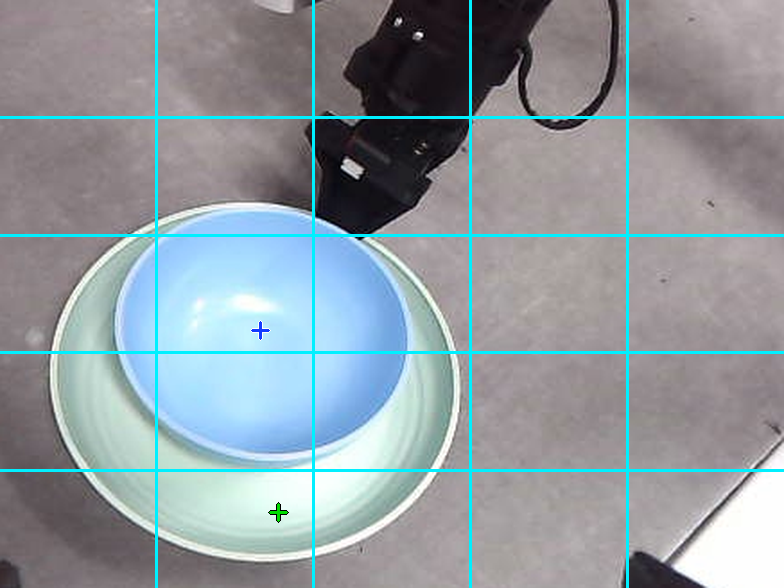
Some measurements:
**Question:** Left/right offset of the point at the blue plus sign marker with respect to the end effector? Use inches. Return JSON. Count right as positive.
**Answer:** {"right_in": -1.4}

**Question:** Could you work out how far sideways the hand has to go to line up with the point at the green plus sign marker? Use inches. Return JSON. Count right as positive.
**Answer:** {"right_in": -0.9}

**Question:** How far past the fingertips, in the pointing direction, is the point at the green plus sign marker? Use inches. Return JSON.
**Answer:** {"estimate_in": 8.8}

